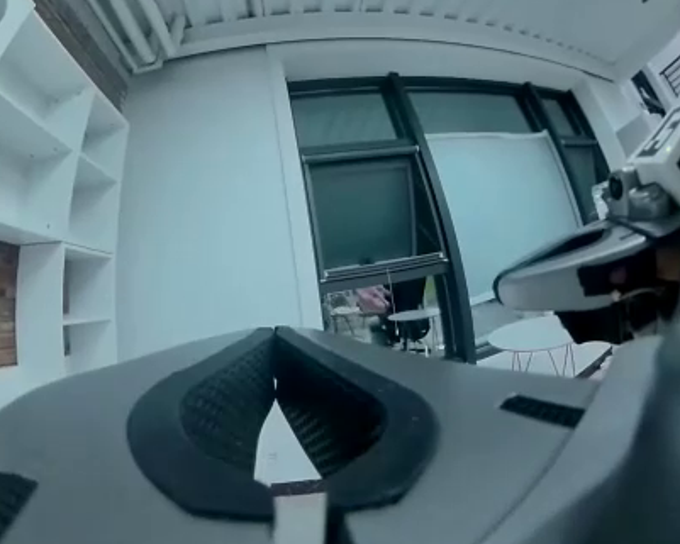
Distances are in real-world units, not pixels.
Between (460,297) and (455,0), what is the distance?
2.287 m

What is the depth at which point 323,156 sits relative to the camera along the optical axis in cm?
158.1

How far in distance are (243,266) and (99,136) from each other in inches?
38.46

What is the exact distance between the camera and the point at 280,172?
125.1 cm

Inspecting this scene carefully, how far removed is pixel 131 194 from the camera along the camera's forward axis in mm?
1060

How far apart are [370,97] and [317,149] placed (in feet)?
2.629

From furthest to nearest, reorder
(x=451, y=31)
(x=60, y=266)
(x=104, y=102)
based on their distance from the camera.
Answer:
(x=451, y=31) > (x=104, y=102) > (x=60, y=266)

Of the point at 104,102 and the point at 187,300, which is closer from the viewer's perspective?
the point at 104,102

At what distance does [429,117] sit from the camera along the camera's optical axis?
1.930 m

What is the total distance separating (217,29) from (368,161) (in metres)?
1.459

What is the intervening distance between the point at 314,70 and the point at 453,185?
1389 mm

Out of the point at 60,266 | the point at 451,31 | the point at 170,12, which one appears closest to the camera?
the point at 60,266

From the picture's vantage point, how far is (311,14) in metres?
1.248

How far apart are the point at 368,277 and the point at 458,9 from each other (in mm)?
2334

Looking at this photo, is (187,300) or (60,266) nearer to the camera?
(60,266)

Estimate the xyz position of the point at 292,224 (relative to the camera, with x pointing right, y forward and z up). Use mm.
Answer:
(-232, 1244, 233)

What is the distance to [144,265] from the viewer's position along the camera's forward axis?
1.070 meters

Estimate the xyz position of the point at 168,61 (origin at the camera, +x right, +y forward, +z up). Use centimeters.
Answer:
(-116.4, 112.8, 146.7)

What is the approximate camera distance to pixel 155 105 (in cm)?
110.1

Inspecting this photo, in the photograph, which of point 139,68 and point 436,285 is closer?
point 139,68

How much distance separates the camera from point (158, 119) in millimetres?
1106

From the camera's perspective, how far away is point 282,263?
1.223 meters

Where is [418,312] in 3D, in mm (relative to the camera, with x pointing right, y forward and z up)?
(570, 1949, -304)
